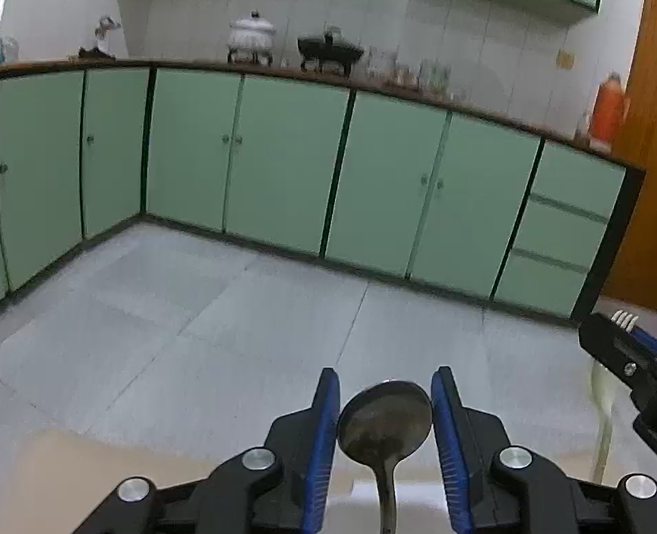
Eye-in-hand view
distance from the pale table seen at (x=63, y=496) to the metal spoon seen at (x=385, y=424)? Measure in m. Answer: 0.28 metres.
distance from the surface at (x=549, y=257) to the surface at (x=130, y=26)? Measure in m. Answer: 2.48 metres.
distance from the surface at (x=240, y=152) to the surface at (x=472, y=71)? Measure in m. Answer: 1.15 metres.
